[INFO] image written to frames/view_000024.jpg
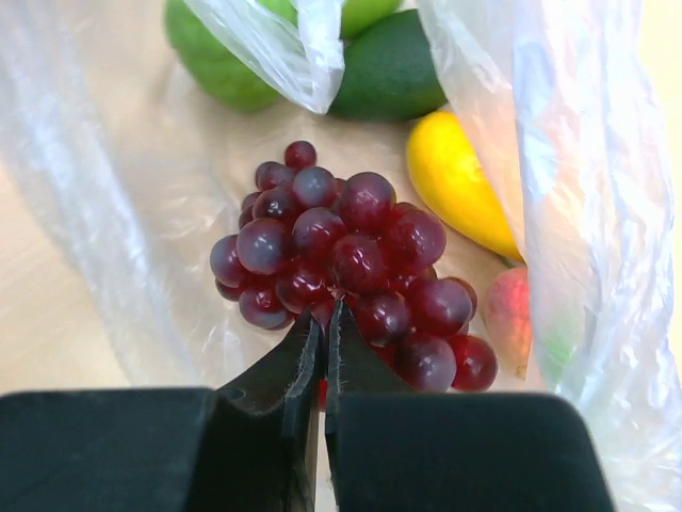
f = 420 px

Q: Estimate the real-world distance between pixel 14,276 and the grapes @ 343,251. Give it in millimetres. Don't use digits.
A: Two hundred nine millimetres
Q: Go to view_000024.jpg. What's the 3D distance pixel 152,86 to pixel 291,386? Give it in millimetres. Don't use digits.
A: Two hundred fifty-six millimetres
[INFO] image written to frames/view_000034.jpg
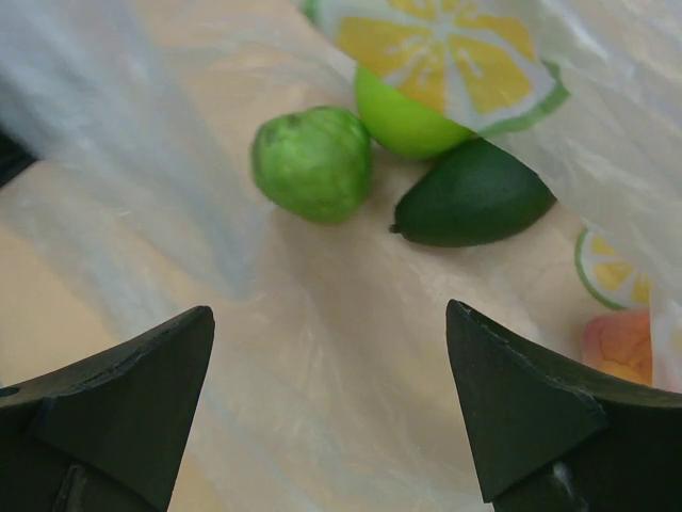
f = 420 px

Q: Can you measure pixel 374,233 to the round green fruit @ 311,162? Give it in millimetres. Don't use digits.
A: Seventy-nine millimetres
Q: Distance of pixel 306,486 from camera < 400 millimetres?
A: Yep
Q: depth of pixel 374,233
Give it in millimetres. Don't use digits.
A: Two hundred eighty-five millimetres
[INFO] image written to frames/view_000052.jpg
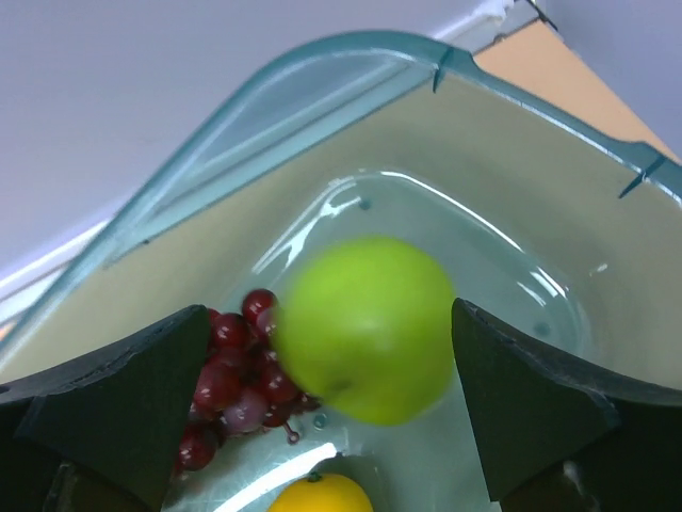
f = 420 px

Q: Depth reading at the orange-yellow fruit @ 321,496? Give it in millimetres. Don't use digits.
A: One hundred ninety millimetres
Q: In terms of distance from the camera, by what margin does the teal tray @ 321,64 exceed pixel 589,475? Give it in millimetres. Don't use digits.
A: One hundred fifty-nine millimetres
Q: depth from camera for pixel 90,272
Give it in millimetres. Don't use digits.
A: Two hundred fourteen millimetres
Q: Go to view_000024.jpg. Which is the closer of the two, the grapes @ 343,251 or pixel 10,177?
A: The grapes @ 343,251
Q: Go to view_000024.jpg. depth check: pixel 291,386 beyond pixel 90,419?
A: Yep
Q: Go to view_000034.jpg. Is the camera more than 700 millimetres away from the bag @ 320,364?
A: Nope
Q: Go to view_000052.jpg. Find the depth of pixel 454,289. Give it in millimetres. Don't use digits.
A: Two hundred fifty-two millimetres
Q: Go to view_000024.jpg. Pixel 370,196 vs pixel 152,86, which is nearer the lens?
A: Pixel 370,196
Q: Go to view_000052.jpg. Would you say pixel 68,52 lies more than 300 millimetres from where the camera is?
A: Nope
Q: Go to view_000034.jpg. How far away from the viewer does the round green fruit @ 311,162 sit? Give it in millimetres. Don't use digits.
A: Two hundred twenty-five millimetres
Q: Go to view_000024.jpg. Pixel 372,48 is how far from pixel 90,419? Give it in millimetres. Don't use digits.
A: Two hundred fifty millimetres
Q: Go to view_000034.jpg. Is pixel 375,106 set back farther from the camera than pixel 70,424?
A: Yep
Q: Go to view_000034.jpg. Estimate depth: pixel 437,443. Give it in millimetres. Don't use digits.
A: Two hundred fifty-eight millimetres
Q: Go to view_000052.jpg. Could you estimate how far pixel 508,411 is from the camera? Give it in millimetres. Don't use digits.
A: Ninety-nine millimetres
